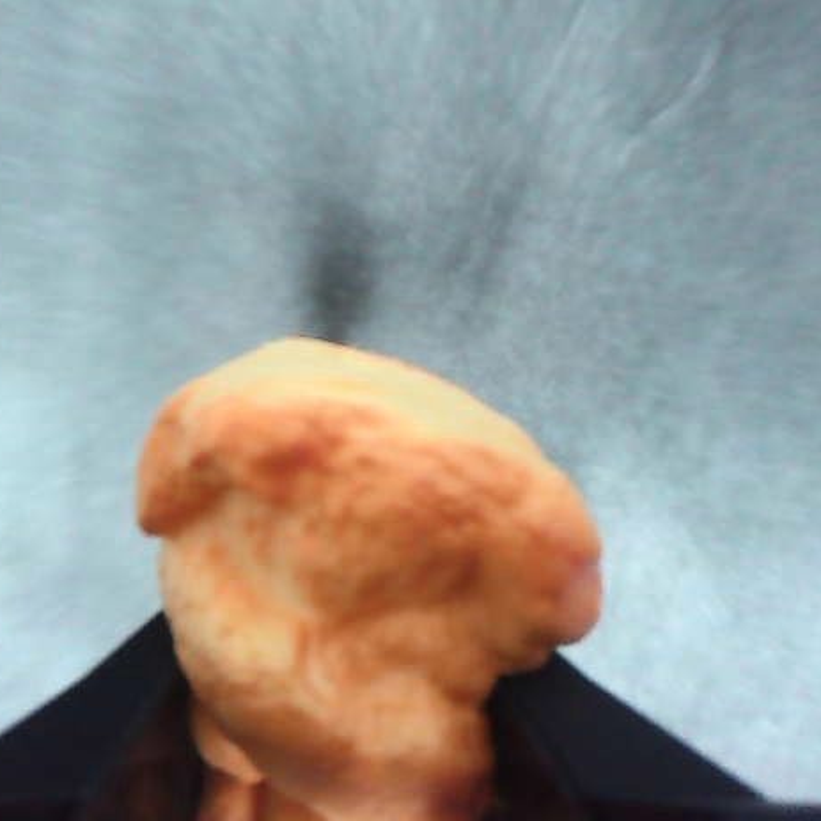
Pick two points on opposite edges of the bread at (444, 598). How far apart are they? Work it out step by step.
Real span ≈ 4.6 cm
Endpoints: (161, 576), (597, 610)
Span in pixels = √((597 - 161)² + (610 - 576)²) = 437 px
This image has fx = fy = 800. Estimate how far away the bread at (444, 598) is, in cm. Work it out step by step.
Distance from the camera = focal length · real span / span in pixels = 800 · 4.6 / 437 = 8.4 cm
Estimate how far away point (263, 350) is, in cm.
10.0
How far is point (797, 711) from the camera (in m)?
0.168
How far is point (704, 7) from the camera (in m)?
0.138
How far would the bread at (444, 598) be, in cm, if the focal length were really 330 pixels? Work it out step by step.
Distance from the camera = focal length · real span / span in pixels = 330 · 4.6 / 437 = 3.5 cm
